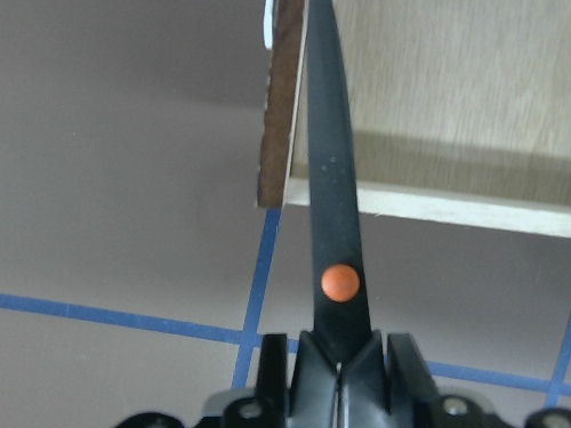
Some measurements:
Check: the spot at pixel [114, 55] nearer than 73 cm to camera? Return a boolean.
true
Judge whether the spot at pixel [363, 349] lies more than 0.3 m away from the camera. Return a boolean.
false
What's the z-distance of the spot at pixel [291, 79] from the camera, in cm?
roughly 18 cm
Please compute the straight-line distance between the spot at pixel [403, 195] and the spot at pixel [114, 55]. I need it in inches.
roughly 8 in
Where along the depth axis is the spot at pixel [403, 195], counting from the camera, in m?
roughly 0.23 m
